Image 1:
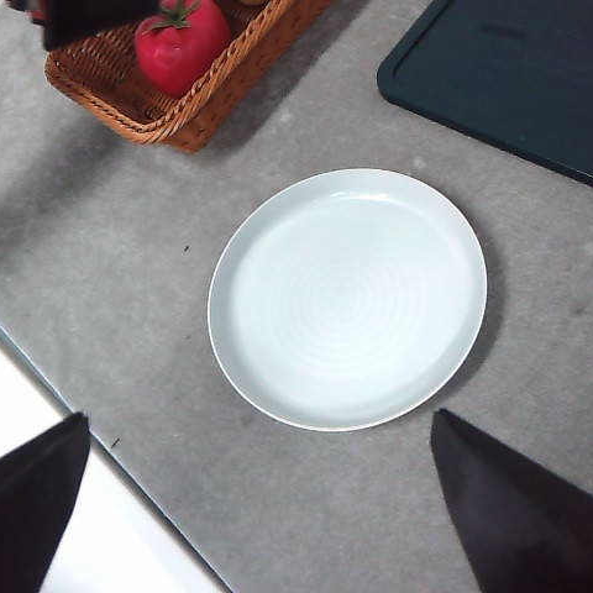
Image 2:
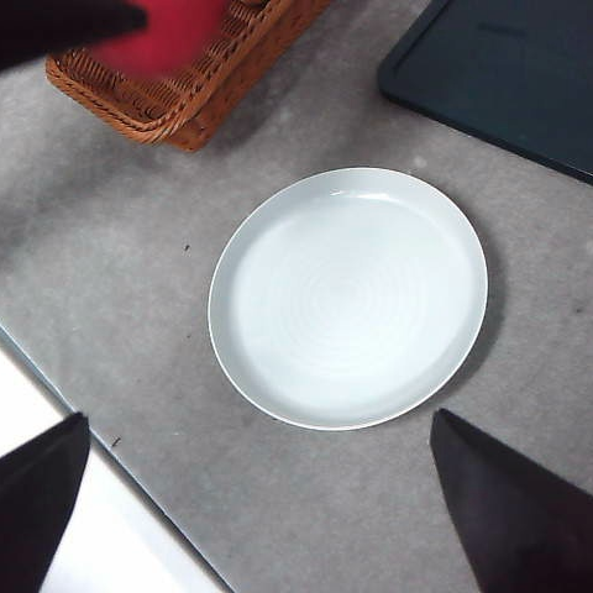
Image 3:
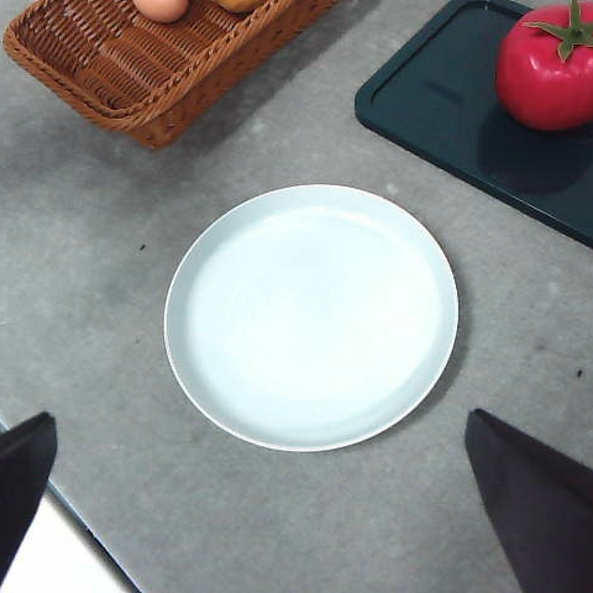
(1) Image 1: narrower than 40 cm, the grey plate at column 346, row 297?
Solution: yes
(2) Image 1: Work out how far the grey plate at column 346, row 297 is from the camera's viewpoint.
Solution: I'd say 37.7 cm.
